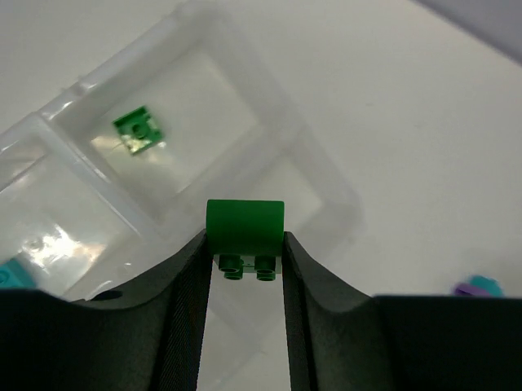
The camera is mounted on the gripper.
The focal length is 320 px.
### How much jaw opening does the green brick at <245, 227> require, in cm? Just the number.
3.0

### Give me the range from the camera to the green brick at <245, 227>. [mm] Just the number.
123

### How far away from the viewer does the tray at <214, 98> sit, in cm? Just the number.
31.9

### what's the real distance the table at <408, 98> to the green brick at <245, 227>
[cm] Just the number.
36.8

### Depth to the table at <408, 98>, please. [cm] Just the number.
40.3

